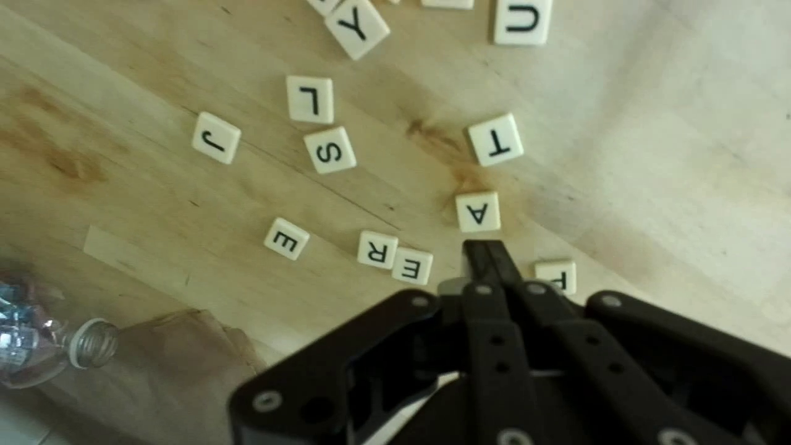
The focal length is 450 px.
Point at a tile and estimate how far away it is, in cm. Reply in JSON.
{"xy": [479, 212], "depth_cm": 20.8}
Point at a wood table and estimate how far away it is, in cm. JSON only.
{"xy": [123, 204], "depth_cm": 23.8}
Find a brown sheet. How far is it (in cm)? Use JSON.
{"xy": [180, 364], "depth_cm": 29.8}
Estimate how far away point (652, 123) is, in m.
0.181
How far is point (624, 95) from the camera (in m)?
0.177
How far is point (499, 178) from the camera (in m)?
0.202
